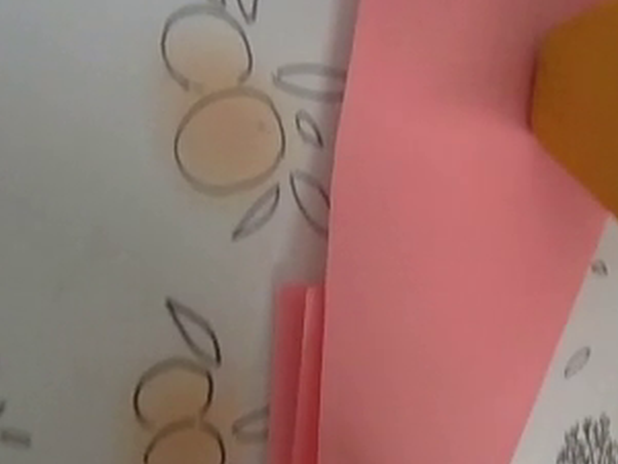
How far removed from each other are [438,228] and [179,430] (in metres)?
0.041

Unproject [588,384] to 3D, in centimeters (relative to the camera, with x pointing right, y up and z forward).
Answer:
(4.4, -2.4, 12.2)

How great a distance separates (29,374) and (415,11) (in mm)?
60

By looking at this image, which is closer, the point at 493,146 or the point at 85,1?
the point at 85,1

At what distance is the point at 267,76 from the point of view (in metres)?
0.094

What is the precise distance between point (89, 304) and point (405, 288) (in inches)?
1.52

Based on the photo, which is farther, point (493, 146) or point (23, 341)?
point (493, 146)

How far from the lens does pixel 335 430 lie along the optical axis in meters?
0.102

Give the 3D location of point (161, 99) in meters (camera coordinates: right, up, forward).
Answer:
(-0.015, 0.014, 0.090)

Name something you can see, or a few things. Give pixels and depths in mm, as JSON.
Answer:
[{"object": "paper", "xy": [456, 210], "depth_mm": 106}]

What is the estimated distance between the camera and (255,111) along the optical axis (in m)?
0.094

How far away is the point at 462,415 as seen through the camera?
111 millimetres

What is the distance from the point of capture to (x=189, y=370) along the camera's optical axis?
0.310 feet

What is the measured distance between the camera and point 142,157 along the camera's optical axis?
0.089 m

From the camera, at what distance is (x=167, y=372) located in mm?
93

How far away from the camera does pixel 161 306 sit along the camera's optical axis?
0.092m
